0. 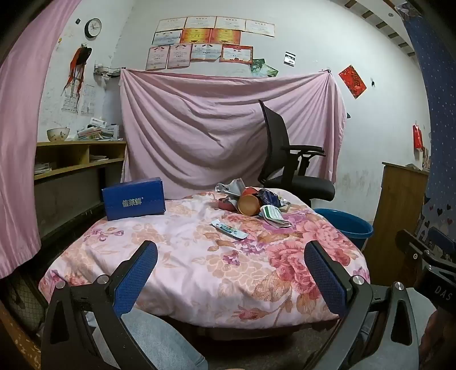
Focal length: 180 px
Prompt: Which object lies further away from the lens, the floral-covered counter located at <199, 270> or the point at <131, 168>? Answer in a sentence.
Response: Depth comparison of the floral-covered counter located at <199, 270> and the point at <131, 168>: the farther is the point at <131, 168>.

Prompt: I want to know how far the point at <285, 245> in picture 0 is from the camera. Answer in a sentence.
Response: The distance between the lens and the point at <285, 245> in picture 0 is 29 cm.

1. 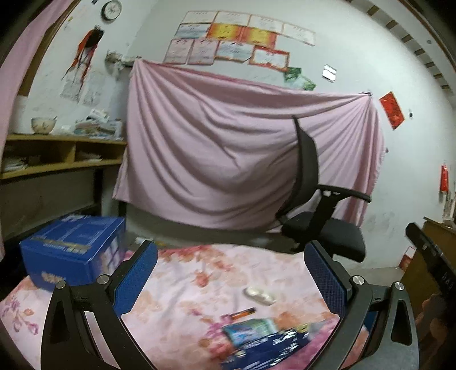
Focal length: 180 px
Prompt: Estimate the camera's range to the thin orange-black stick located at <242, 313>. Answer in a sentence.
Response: Relative to the camera, the thin orange-black stick located at <242, 313> sits at a depth of 22 cm.

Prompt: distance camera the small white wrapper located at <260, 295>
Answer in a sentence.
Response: From the lens, the small white wrapper located at <260, 295> is about 27 cm away.

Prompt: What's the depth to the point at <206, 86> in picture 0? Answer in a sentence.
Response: The estimated depth of the point at <206, 86> in picture 0 from the camera is 116 cm.

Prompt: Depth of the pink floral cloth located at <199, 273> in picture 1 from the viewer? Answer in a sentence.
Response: The pink floral cloth located at <199, 273> in picture 1 has a depth from the camera of 29 cm.

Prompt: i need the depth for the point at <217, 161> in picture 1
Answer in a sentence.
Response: The range from the camera to the point at <217, 161> in picture 1 is 106 cm.

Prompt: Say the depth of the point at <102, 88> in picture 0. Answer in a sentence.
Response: The depth of the point at <102, 88> in picture 0 is 107 cm.

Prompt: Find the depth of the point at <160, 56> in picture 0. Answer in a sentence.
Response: The z-distance from the camera to the point at <160, 56> in picture 0 is 111 cm.

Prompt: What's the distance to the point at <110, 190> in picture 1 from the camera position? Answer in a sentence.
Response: From the lens, the point at <110, 190> in picture 1 is about 118 cm away.

